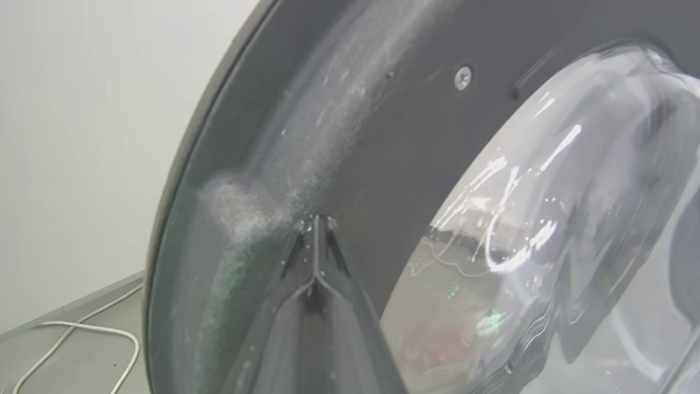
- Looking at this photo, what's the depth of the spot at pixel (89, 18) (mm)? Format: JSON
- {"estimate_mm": 565}
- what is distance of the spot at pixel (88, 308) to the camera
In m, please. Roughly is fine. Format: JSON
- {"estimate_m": 0.82}
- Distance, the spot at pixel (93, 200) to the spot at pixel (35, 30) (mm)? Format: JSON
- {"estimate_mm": 345}
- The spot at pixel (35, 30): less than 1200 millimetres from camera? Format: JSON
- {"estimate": true}
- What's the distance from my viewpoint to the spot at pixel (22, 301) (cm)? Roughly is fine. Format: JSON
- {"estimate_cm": 69}
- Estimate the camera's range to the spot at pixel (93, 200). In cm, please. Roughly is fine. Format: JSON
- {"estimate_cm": 70}
